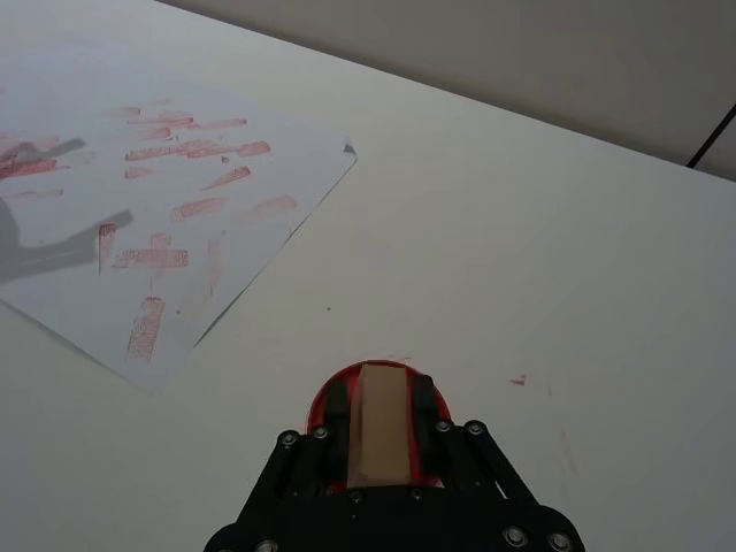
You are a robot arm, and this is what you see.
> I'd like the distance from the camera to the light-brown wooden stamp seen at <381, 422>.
About 14.5 centimetres from the camera.
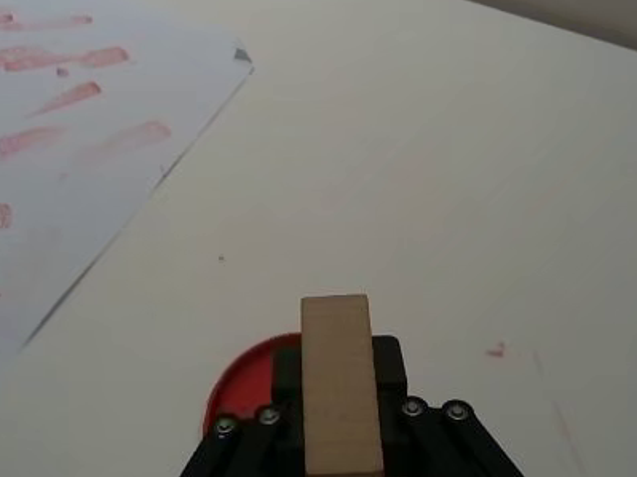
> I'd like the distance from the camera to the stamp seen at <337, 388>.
About 14.8 centimetres from the camera.
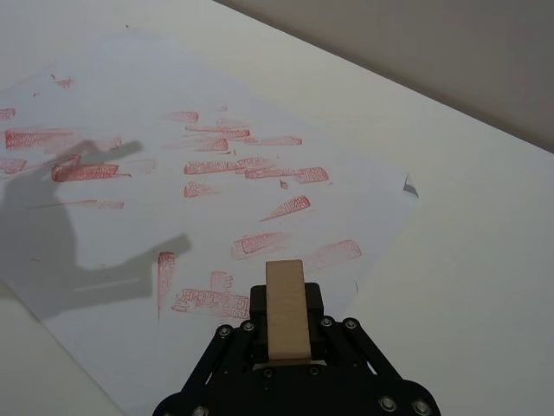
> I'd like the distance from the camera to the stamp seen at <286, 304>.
About 14.7 centimetres from the camera.
